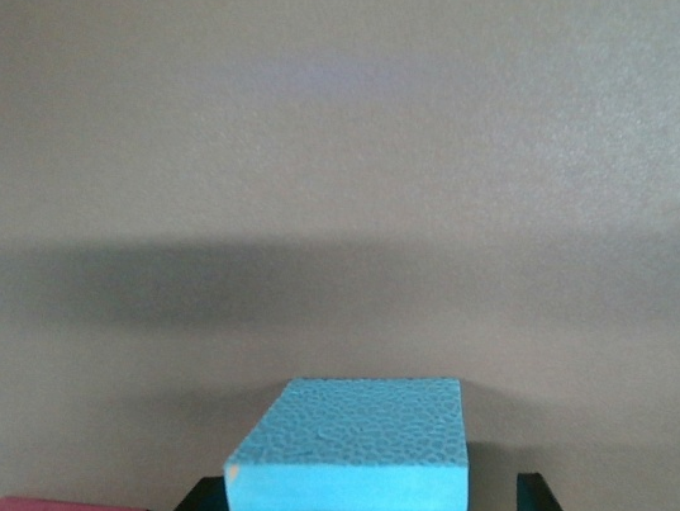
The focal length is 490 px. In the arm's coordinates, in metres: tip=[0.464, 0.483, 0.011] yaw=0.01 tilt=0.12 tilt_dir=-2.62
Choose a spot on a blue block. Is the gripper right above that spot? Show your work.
Blue block: pixel (348, 478)
Going straight down, the gripper lands at: (374, 481)
Gap right in the image: about 0.001 m
Gap up in the image: about 0.027 m
Image right, in the arm's axes = (cos(yaw), sin(yaw)) = (cos(0.01), sin(0.01)) = (1.000, 0.010)
Image up, in the arm's axes = (-sin(yaw), cos(yaw)) = (-0.010, 1.000)
Move = gap right * image right + gap up * image up = 0.001 * (1.000, 0.010) + 0.027 * (-0.010, 1.000) = (0.001, 0.027) m
Goal = tip + move = (0.464, 0.483) + (0.001, 0.027) = (0.465, 0.510) m
Length of the move = sqrt(0.001^2 + 0.027^2) = 0.027 m
Lined up (within 0.02 m)? 0.027 >= 0.02, so no
